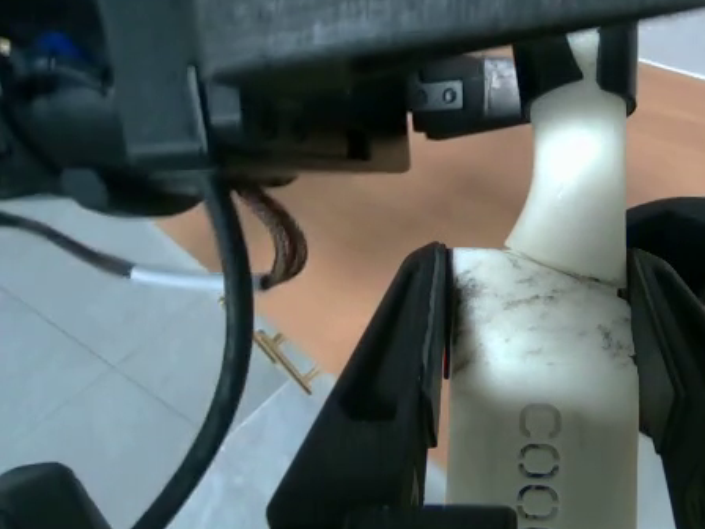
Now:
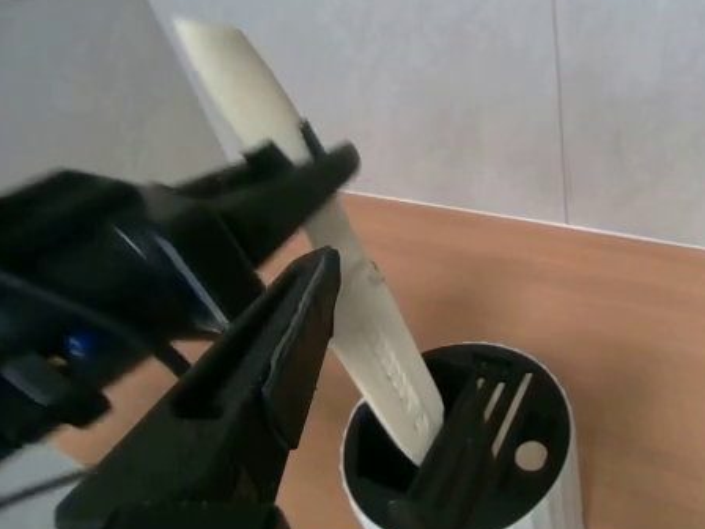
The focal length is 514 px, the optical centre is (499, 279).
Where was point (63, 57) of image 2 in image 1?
out of view
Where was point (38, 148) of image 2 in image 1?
out of view
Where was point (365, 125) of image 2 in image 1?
out of view
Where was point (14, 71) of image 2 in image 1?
out of view
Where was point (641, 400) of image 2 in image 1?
out of view
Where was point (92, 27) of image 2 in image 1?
out of view
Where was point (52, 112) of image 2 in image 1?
out of view
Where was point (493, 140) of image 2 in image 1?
out of view
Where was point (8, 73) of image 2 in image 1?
out of view
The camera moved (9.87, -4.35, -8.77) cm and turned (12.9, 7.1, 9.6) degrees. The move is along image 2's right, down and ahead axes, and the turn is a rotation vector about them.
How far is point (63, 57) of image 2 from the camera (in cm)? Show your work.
Match in image 1: out of view, so can't triangulate
Estimated depth ≈ 83.3 cm
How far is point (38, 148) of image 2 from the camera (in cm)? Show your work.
Match in image 1: out of view, so can't triangulate
Estimated depth ≈ 82.9 cm
